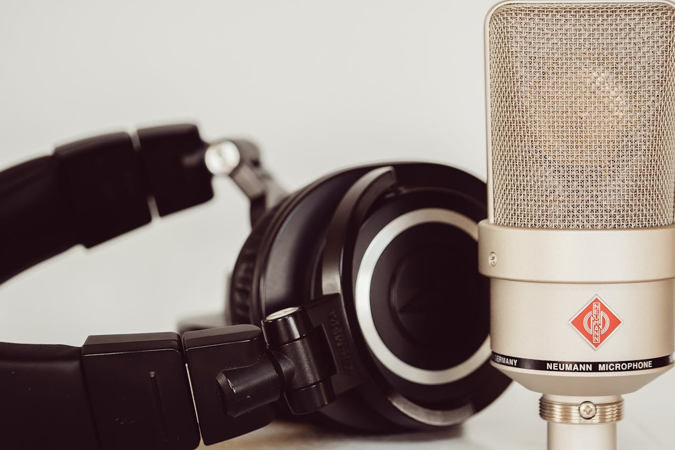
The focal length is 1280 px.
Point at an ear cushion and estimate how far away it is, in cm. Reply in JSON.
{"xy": [248, 269], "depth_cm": 41.5}
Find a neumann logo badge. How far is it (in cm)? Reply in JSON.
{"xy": [596, 322], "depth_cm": 34.1}
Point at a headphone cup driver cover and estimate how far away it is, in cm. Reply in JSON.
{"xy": [387, 290], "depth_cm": 38.8}
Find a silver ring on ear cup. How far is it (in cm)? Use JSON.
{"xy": [368, 312], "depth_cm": 38.4}
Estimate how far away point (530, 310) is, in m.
0.346
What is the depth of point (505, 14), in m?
0.347
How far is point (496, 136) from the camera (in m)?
0.355
